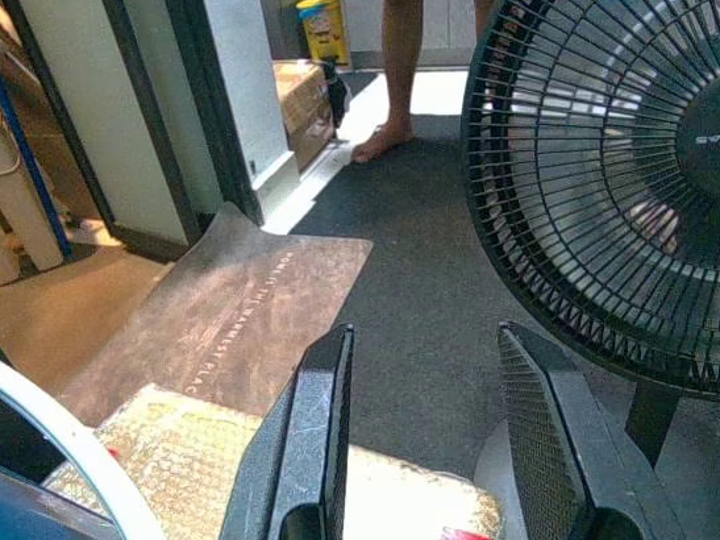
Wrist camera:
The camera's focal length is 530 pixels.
How much distance separates the camera from the spot at (x=616, y=519)? Tell me briefly.
Somewhere near 6.5 cm.
Distance from the spot at (x=490, y=240) to the spot at (x=61, y=235)? Tell me briefly.
Best guess: 112.6 cm.
The spot at (x=294, y=87) — depth? Tell me briefly.
Roughly 127.6 cm.
farther from camera: the spot at (x=30, y=189) or the spot at (x=490, y=240)? Tell me briefly.
That would be the spot at (x=30, y=189).
I want to know how far the spot at (x=486, y=170) is from the spot at (x=294, y=87). Tell me briefly.
Around 103.2 cm, point to point.
From the camera, how far is the spot at (x=542, y=300)? Tell me briefly.
Depth: 35.5 cm.
